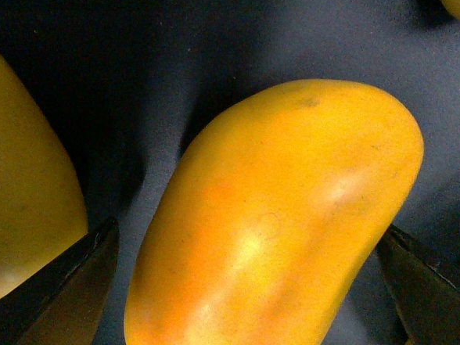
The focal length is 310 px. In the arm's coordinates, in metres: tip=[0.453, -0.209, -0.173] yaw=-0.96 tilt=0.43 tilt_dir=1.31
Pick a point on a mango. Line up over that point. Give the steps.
Mango: at (283, 220)
Going straight down, the gripper lands at: (245, 230)
Offset right in the image ≈ 0.014 m
Offset up in the image ≈ 0.016 m
Image right, in the arm's axes = (cos(yaw), sin(yaw)) = (cos(-0.96), sin(-0.96)) = (0.574, -0.819)
Image up, in the arm's axes = (-sin(yaw), cos(yaw)) = (0.819, 0.574)
Move = offset right × image right + offset up × image up = 0.014 × (0.574, -0.819) + 0.016 × (0.819, 0.574) = (0.021, -0.002) m
Target = tip + move = (0.453, -0.209) + (0.021, -0.002) = (0.474, -0.211) m
Length of the move = √(0.021² + (-0.002)²) = 0.021 m
Lined up before the move (within 0.02 m)? 0.021 ≥ 0.02, so no
